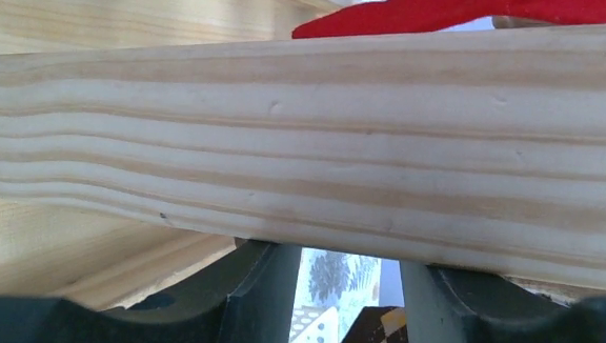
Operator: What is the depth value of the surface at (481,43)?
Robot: About 80mm
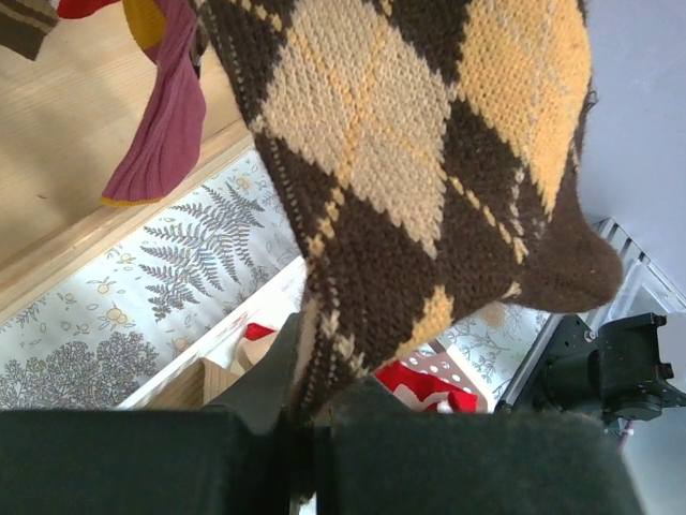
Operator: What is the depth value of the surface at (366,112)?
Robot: About 70mm
